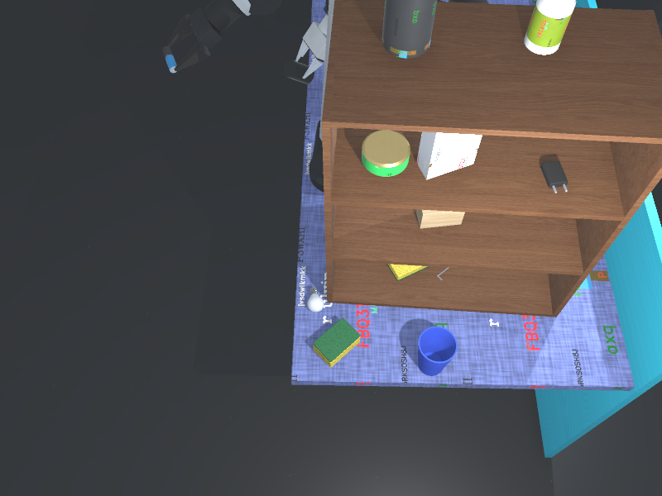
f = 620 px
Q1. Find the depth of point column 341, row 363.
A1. 1.36 m

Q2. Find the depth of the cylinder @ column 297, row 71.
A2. 1.64 m

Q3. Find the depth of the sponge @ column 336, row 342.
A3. 1.34 m

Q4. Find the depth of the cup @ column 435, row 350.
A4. 1.35 m

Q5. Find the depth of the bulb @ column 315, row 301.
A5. 1.40 m

